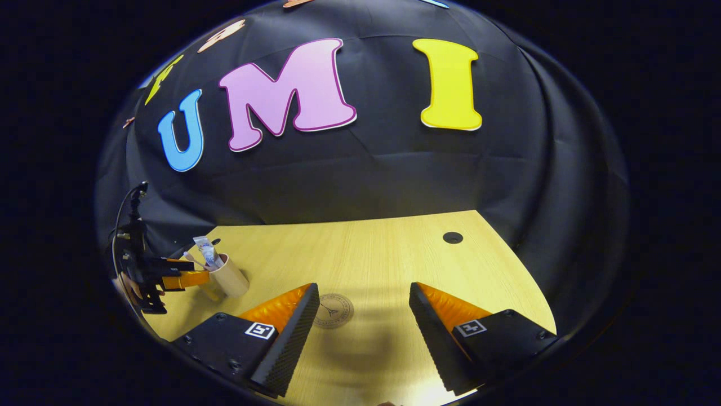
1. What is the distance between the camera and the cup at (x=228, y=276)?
about 11.0 in
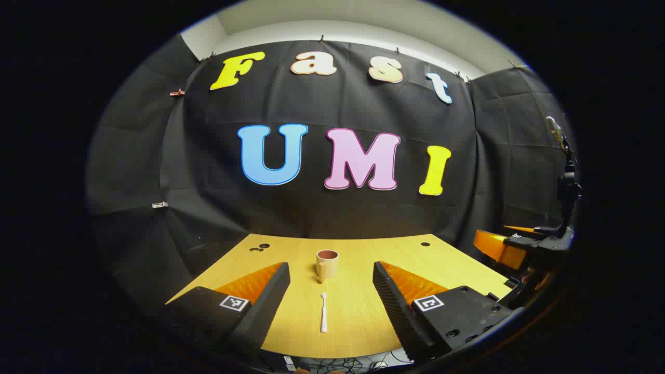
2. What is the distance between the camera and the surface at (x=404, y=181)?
about 30.3 in
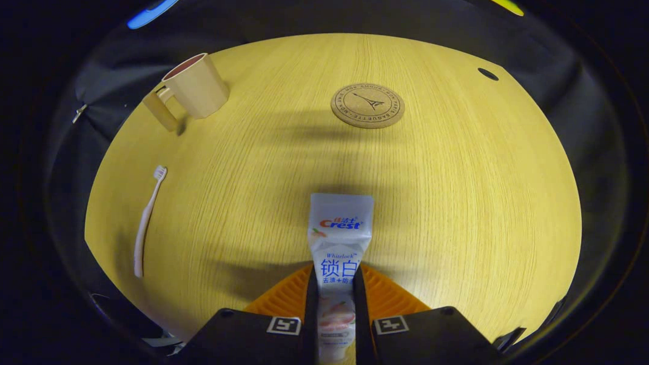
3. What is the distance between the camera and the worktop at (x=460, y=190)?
about 6.2 in
